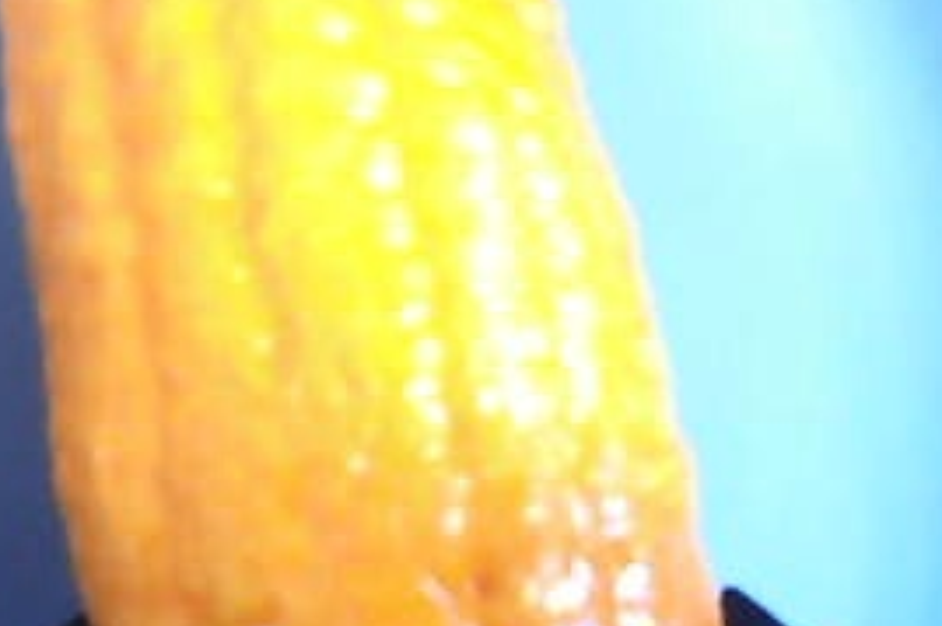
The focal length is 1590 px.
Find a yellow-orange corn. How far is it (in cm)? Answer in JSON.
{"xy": [369, 449], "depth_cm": 9.1}
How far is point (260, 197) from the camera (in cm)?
9.5
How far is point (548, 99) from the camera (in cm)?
10.3
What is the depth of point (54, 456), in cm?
9.9
